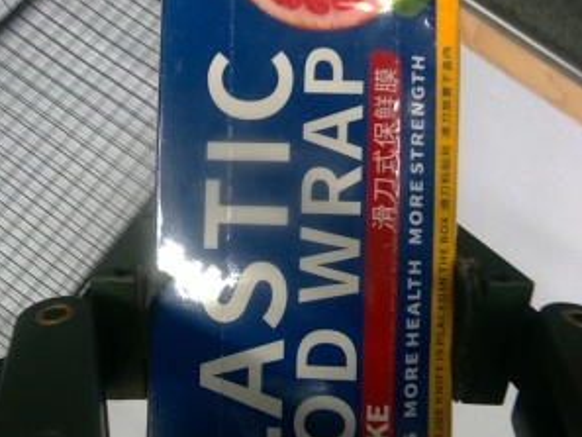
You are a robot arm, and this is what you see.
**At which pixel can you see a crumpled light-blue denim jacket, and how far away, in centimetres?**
Crumpled light-blue denim jacket not visible

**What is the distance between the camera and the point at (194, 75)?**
6.3 cm

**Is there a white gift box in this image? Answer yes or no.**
No

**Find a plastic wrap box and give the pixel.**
(302, 218)

